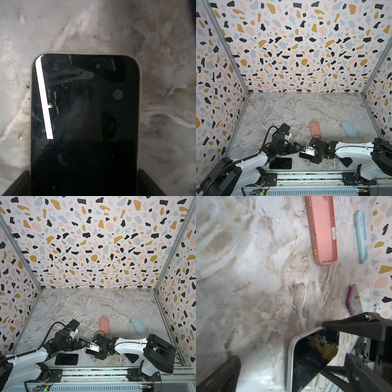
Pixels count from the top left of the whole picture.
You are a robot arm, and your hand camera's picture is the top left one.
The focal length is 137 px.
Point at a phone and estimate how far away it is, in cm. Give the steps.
Location: (84, 126)
Edges: (30, 137), (138, 138)
Span in pixels = √((138 - 30)² + (138 - 137)²) = 108 px
Actual span ≈ 7.0 cm
Distance from the camera = focal length × actual span / span in pixels = 137 × 7.0 / 108 = 8.9 cm
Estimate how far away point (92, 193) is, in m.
0.09
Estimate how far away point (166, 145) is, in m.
0.11
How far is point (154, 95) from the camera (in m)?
0.10
